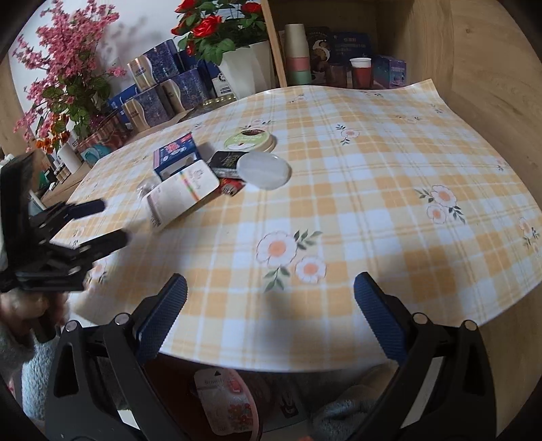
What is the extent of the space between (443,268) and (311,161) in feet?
0.694

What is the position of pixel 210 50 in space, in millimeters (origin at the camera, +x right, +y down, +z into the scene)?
(-149, -409, 373)

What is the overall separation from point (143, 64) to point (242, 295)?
35.63 inches

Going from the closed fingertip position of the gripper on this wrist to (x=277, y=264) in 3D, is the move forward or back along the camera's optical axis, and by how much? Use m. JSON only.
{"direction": "forward", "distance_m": 0.057}

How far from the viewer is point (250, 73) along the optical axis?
0.476 m

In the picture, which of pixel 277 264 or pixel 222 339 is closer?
pixel 222 339

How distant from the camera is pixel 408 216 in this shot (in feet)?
0.610

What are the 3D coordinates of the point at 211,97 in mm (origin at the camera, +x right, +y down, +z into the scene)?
(-247, -491, 732)

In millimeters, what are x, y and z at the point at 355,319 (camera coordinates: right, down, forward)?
(65, 79, 139)

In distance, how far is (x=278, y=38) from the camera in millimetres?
384

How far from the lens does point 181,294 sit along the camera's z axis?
0.100m

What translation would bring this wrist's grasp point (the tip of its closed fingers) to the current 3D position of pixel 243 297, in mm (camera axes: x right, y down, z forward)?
(-26, 33, 42)

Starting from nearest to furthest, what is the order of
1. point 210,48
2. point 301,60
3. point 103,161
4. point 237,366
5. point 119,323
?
point 119,323 < point 237,366 < point 210,48 < point 301,60 < point 103,161

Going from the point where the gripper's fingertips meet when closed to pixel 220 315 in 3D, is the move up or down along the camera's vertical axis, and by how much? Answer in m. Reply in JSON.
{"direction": "down", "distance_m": 0.048}

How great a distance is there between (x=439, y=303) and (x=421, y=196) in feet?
0.420

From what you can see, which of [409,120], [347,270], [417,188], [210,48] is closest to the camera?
[347,270]

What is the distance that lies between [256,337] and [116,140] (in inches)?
38.15

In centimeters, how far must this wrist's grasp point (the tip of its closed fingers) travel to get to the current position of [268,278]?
5.2

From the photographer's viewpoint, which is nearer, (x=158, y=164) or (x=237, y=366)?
(x=237, y=366)

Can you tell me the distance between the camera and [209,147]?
0.368 m

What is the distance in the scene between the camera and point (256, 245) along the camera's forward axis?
204 millimetres

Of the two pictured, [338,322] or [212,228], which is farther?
[212,228]

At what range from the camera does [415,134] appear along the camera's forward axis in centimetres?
28.4

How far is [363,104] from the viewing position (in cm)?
38.7

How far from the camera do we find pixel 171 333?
156 mm

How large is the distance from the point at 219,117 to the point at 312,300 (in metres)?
0.485
